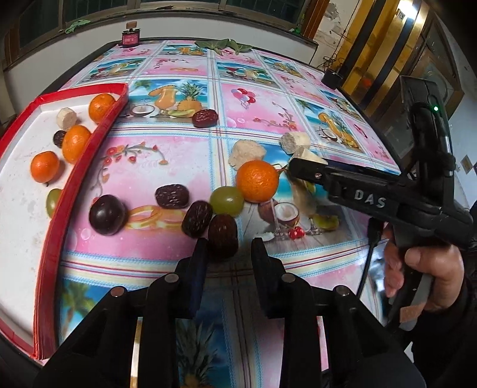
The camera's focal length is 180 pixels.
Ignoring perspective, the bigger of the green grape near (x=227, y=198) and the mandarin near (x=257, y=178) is the mandarin.
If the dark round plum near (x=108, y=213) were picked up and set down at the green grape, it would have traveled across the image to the right.
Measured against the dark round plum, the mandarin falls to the right in the image.
